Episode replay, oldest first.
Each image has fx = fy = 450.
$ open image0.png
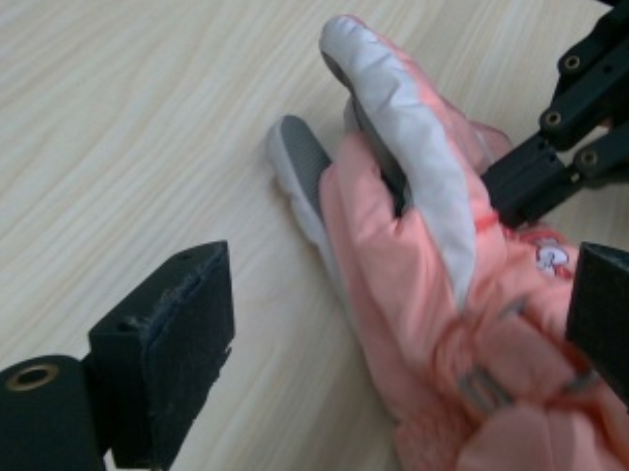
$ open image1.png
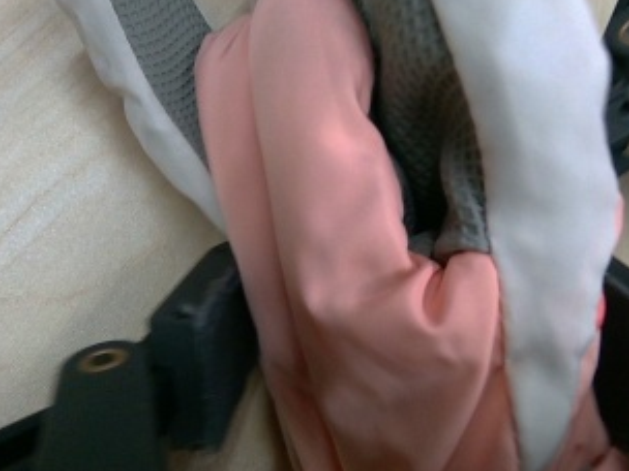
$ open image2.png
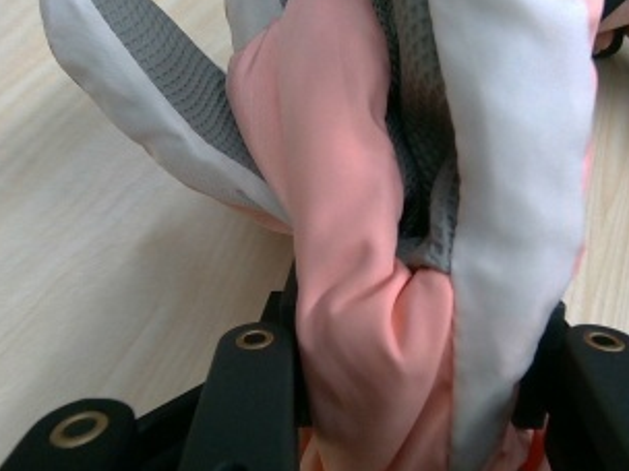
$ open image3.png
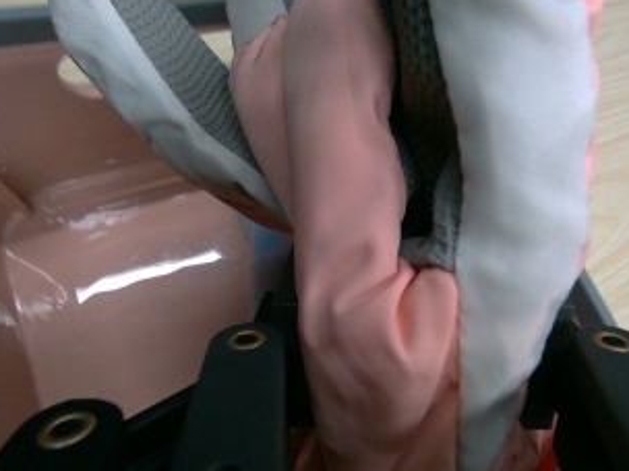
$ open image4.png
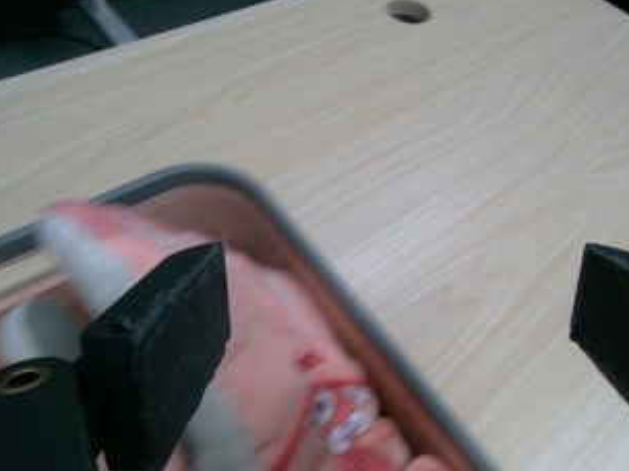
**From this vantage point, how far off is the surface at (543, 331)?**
Approx. 27.7 centimeters

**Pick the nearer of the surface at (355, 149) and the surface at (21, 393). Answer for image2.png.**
The surface at (355, 149)

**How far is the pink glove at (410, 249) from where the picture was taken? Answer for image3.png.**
Approx. 7.3 centimeters

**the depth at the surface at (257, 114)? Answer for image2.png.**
Approx. 8.2 centimeters

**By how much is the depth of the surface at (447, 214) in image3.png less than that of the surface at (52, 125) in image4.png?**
28.6 centimeters

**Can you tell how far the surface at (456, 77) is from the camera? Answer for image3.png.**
Approx. 5.9 centimeters

